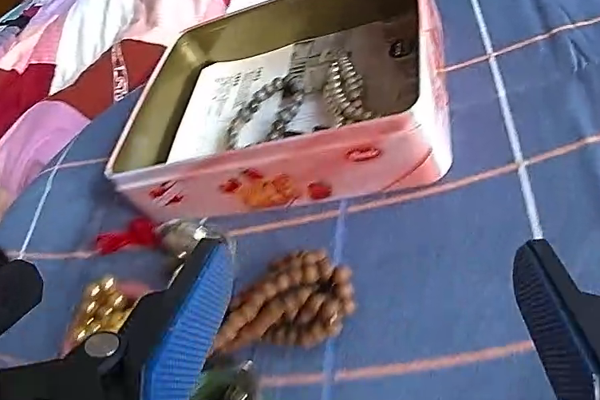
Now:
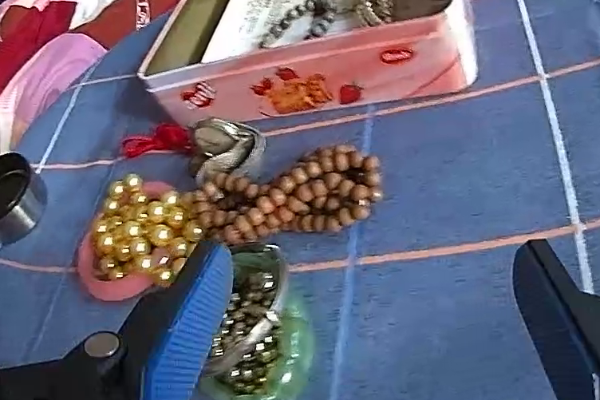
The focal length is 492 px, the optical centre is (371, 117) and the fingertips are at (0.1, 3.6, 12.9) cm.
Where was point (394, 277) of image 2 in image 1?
[370, 393]
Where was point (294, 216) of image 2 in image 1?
[266, 331]
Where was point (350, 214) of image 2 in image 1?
[323, 328]
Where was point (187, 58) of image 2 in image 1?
[154, 151]
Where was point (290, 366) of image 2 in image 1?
out of view
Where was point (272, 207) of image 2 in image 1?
[243, 323]
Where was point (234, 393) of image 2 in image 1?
out of view
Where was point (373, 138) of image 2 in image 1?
[344, 241]
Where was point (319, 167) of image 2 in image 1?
[289, 281]
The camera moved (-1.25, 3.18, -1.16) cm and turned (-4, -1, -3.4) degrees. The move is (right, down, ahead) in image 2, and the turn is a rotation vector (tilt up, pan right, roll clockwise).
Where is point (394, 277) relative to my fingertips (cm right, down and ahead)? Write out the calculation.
Same point in image 1: (370, 393)
Lens distortion: too large to triangulate
Estimated depth: about 18.7 cm
Right of the camera: about 0.9 cm
Down from the camera: about 6.3 cm
From the fingertips = (right, down, depth) - fingertips = (0.9, 6.3, 18.7) - (0.1, 3.6, 12.9) = (0.8, 2.7, 5.8) cm
Between the fingers? no
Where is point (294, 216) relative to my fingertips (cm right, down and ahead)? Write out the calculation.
Same point in image 1: (266, 331)
Lens distortion: too large to triangulate
Estimated depth: about 21.3 cm
Right of the camera = (x - centre x) * depth / focal length = (294 - 371) * 21.3 / 492 = -3.3 cm
Down from the camera = (y - centre y) * depth / focal length = (216 - 117) * 21.3 / 492 = 4.3 cm
From the fingertips = (right, down, depth) - fingertips = (-3.3, 4.3, 21.3) - (0.1, 3.6, 12.9) = (-3.4, 0.7, 8.4) cm
Between the fingers? no
